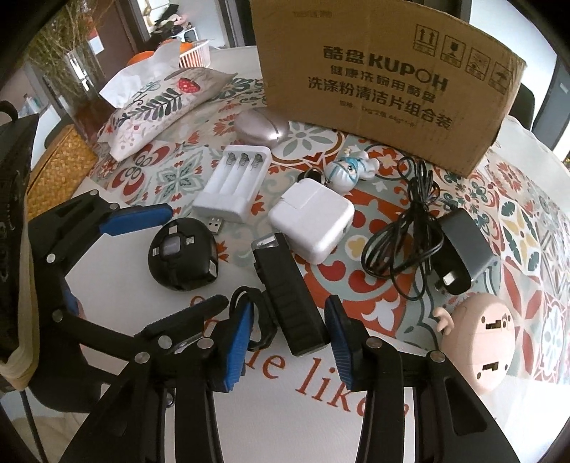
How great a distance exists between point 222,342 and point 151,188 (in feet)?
0.66

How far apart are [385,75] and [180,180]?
0.22 m

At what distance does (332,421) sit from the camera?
0.338 ft

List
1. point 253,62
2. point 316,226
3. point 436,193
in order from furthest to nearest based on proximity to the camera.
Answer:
point 253,62 > point 436,193 > point 316,226

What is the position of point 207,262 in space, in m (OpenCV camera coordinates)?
(-0.052, 0.011, 0.135)

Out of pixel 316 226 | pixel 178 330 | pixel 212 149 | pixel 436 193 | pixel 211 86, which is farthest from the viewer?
pixel 211 86

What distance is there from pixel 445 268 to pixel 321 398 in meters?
0.12

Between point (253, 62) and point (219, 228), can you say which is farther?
point (253, 62)

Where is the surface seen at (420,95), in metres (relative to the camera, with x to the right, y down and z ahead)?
(0.107, -0.120, 0.122)

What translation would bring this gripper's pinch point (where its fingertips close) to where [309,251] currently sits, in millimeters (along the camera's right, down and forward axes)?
(12, -33, 0)

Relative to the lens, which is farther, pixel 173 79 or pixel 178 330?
pixel 173 79

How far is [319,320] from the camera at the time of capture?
0.10 metres

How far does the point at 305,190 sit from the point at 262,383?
0.422ft

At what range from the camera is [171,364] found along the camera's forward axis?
0.07 meters

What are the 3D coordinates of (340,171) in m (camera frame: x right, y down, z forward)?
(0.038, -0.054, 0.150)

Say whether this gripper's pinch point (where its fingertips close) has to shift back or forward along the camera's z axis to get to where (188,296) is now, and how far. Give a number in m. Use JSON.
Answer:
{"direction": "forward", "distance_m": 0.019}

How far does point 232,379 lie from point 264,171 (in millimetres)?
161

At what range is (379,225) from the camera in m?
0.16

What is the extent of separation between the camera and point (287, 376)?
0.12m

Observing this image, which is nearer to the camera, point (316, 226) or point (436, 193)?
point (316, 226)

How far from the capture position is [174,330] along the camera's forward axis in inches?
3.66

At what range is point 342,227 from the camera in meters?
0.13

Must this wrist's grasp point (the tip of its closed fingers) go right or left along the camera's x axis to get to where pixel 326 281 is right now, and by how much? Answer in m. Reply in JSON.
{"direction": "right", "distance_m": 0.024}

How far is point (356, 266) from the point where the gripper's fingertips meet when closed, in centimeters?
5.3

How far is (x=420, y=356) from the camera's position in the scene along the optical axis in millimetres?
68

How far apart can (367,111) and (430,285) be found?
0.16 meters

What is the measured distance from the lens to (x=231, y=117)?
0.24m
